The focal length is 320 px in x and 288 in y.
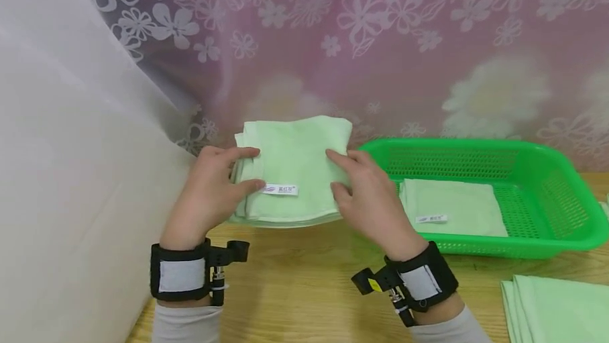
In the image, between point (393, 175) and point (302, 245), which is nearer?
point (302, 245)

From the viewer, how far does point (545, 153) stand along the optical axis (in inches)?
21.66

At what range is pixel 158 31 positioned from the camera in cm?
46.9

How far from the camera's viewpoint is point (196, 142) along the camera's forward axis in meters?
0.66

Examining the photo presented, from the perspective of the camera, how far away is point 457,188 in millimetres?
595

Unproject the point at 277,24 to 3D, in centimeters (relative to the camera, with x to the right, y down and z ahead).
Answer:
(-3.6, -22.6, 46.5)

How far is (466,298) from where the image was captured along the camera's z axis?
45.7 centimetres

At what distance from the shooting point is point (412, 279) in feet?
0.96

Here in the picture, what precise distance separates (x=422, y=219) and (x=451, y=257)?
0.09 m

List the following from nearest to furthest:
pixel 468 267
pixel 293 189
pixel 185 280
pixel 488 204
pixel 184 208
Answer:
pixel 185 280 → pixel 184 208 → pixel 293 189 → pixel 468 267 → pixel 488 204

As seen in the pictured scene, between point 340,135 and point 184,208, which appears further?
point 340,135

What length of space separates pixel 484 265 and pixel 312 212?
30.9 centimetres

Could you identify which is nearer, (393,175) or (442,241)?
(442,241)

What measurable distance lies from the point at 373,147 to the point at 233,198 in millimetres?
365

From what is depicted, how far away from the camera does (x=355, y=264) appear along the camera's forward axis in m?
0.54

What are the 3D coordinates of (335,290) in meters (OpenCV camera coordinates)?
(0.049, 0.209, 0.498)

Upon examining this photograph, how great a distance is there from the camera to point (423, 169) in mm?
661

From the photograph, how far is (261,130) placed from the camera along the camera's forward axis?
19.31 inches

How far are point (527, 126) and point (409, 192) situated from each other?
0.26m

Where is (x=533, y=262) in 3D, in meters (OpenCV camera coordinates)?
(0.371, 0.164, 0.488)

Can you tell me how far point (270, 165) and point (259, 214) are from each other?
0.285 ft

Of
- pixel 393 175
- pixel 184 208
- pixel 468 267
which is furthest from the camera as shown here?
pixel 393 175

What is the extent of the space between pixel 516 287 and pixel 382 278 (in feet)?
0.90
